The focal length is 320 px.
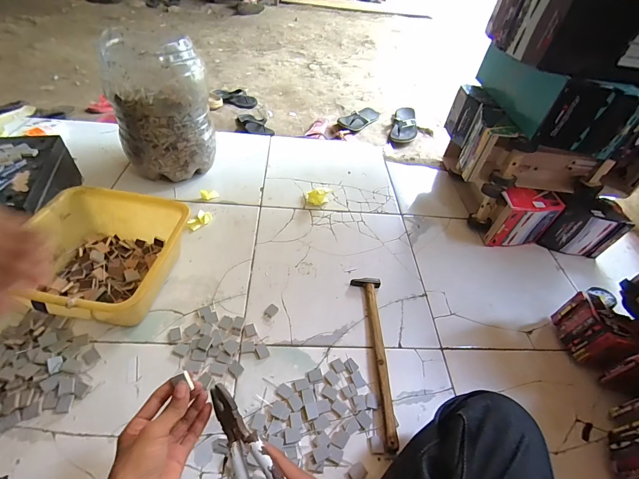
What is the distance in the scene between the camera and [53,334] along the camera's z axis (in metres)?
0.565

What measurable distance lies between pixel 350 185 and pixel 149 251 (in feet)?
1.901

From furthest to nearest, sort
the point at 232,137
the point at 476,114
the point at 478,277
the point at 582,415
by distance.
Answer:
the point at 232,137 → the point at 476,114 → the point at 478,277 → the point at 582,415

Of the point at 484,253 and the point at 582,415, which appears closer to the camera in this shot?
the point at 582,415

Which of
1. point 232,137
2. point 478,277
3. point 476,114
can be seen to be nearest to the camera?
point 478,277

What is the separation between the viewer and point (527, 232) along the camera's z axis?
85.3cm

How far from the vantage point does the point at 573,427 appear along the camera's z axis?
57.2 centimetres

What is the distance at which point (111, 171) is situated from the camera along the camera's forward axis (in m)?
0.925

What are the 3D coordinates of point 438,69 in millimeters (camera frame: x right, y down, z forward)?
(687, -981, 1862)

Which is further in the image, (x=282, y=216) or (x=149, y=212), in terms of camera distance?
(x=282, y=216)

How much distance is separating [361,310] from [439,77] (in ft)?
5.250

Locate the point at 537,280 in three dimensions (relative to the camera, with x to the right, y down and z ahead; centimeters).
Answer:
(54.9, 10.5, 81.6)

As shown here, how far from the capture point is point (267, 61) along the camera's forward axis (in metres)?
1.884

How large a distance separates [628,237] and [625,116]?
532 millimetres

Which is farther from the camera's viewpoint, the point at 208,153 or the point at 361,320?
the point at 208,153

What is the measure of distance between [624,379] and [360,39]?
8.030 feet

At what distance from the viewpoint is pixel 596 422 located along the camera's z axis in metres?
0.575

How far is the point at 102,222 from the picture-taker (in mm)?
707

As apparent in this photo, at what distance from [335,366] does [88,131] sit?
1060 mm

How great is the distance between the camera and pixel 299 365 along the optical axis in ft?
1.957

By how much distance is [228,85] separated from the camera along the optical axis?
1622 millimetres

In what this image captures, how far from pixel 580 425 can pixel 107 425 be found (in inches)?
31.27

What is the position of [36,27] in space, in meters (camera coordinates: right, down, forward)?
(-1.767, -1.322, 2.015)
